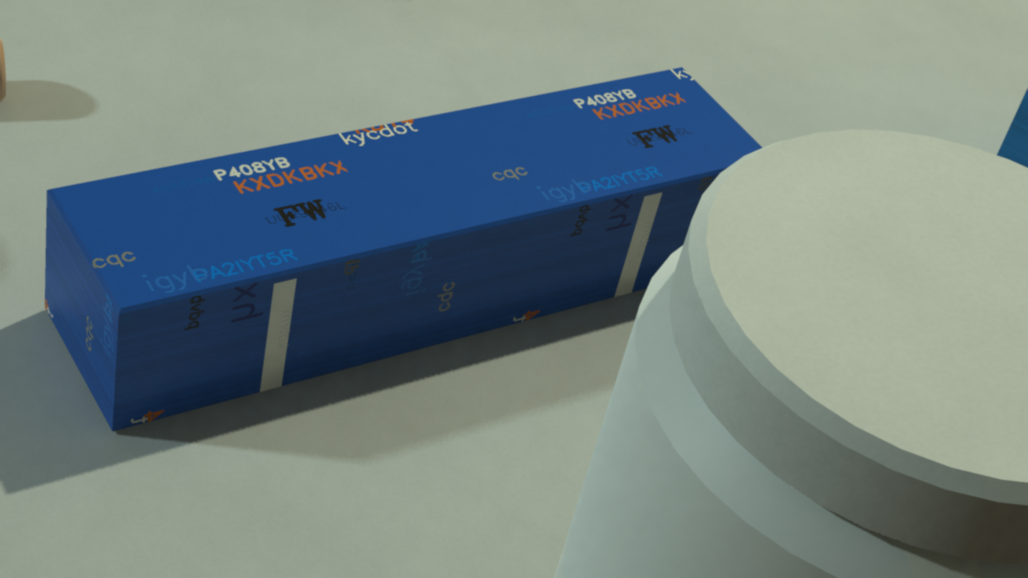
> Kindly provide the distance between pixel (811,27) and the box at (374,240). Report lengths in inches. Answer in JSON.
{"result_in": 9.5}
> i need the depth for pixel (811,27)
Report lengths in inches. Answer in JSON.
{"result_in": 23.2}
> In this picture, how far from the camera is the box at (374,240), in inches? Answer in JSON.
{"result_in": 15.9}
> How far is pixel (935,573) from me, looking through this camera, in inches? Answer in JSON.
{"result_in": 8.9}
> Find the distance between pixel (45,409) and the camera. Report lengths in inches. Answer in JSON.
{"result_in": 15.6}
